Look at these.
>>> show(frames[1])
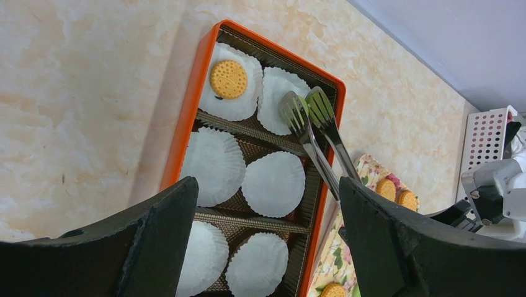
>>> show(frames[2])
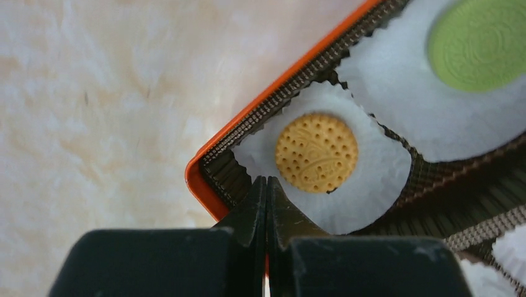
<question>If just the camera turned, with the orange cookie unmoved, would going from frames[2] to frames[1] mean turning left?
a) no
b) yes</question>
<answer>a) no</answer>
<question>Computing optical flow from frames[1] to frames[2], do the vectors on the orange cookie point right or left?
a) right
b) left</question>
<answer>a) right</answer>
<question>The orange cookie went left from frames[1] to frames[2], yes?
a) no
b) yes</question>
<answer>a) no</answer>
